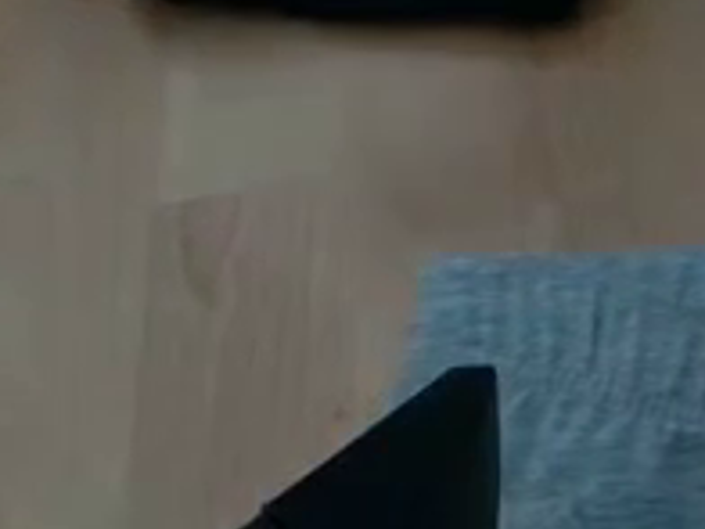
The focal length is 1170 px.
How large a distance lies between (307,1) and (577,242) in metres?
0.096

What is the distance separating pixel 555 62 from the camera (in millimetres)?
253

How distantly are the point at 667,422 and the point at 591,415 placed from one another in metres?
0.013

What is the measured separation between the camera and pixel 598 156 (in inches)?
9.28

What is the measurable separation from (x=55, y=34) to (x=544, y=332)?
0.510 feet

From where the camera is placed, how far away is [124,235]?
261 millimetres

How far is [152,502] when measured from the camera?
0.730 ft

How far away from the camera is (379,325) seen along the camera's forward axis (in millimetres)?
229

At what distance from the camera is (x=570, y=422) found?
0.205m

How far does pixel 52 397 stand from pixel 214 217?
48 millimetres

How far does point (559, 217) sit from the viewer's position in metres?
0.230

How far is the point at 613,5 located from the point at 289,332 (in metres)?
0.103

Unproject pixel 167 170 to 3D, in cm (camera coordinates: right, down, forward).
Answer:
(-3.9, -2.1, 26.7)

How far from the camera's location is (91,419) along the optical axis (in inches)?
9.33

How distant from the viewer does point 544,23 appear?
260mm

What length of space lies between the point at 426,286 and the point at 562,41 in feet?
0.221

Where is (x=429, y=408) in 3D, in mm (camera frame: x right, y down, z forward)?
(6, 12, 95)

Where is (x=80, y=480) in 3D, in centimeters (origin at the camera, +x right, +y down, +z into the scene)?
(-4.9, 4.0, 23.0)
